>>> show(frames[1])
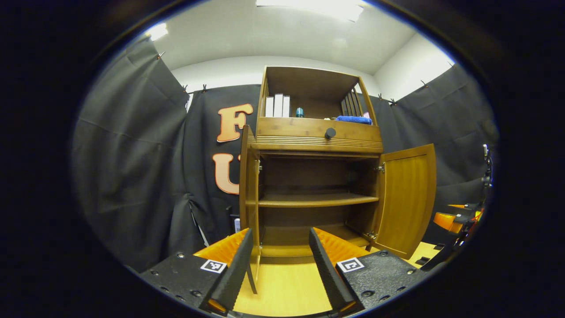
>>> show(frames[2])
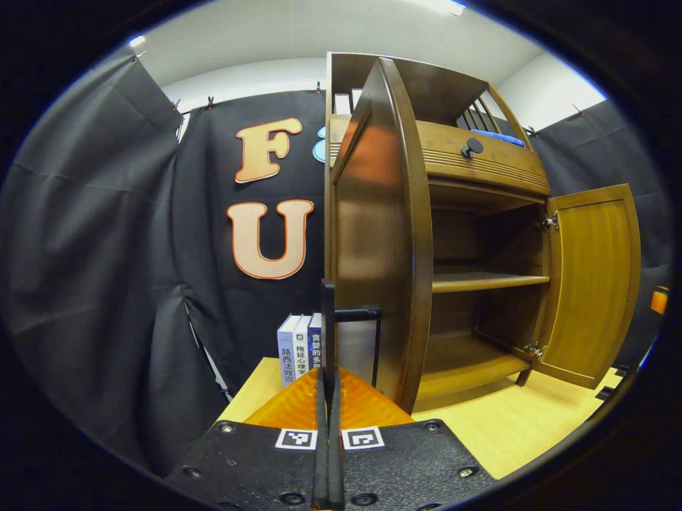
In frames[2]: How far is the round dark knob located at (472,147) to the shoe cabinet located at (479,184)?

8.9 centimetres

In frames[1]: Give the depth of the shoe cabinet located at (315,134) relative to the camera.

53.3 centimetres

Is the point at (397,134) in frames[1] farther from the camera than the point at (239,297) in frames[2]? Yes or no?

yes

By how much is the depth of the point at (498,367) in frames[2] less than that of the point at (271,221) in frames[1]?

38.6 centimetres

